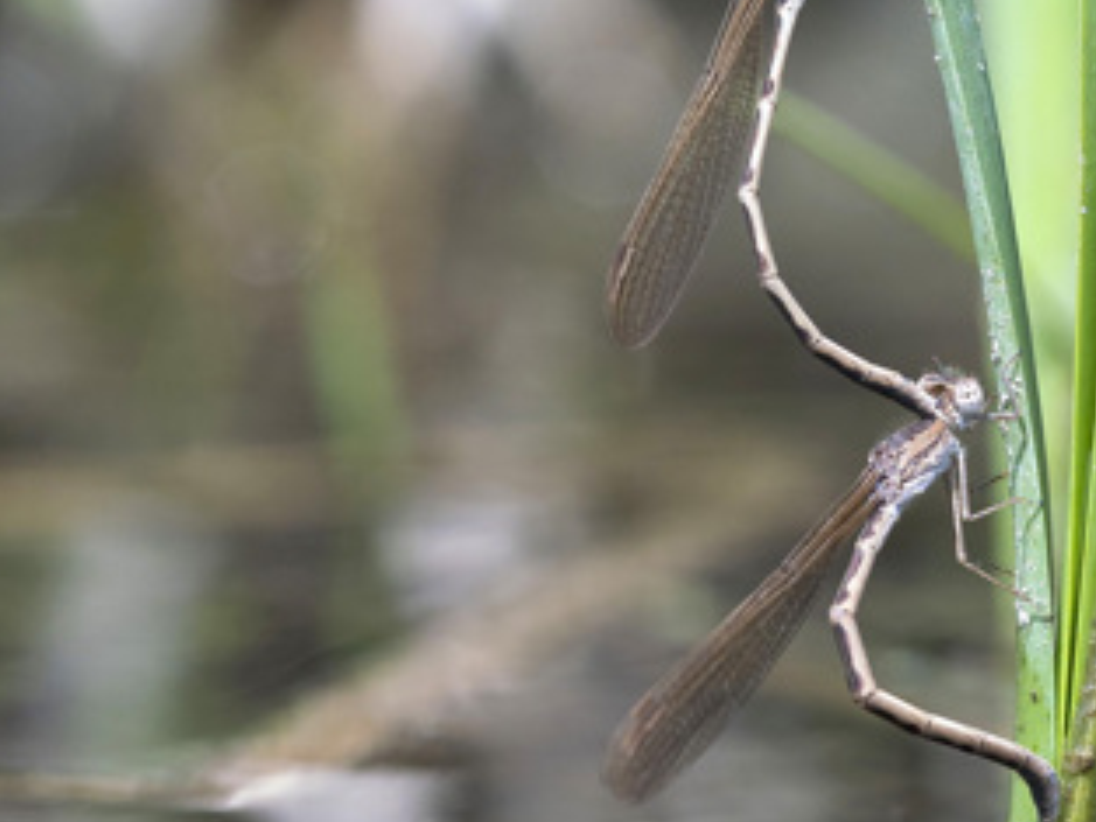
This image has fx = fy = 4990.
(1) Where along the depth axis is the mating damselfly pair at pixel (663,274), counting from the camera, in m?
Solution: Roughly 0.267 m from the viewpoint.
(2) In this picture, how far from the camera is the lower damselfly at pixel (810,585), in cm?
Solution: 24.7 cm or so.
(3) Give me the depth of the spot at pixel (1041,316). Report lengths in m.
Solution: Estimated at 0.244 m.
